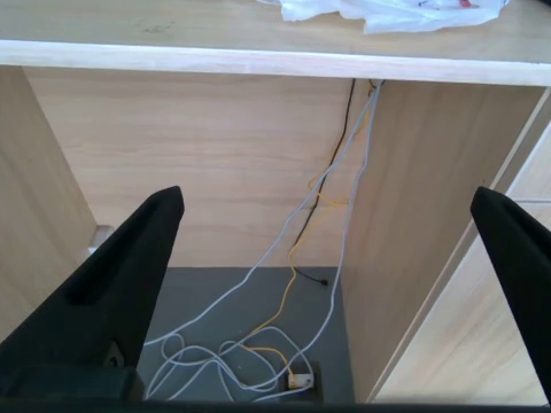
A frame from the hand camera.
Q1. What depth would a depth sensor at the camera report for the spot at [91, 215], in inches? A rough figure will do.
A1. It's roughly 43 in from the lens.

Q2. Which is farther away in this picture, the spot at [434, 109] or the spot at [347, 184]?
A2. The spot at [347, 184] sits farther back.

Q3. Estimate how far from the lens the spot at [157, 352] is. I need it in inches. A rough figure will do.
A3. I'd estimate 44 in.

Q4. How far does the camera sit from the spot at [320, 18], in inches? A rough figure will do.
A4. About 13 in from the camera.

Q5. Who is nearer to the camera, the spot at [513, 378] or the spot at [517, 64]?
A5. The spot at [517, 64] sits closer.

Q6. Please give distance of the spot at [513, 378] from the spot at [157, 352]. I need it in inches. A rough figure will do.
A6. approx 36 in

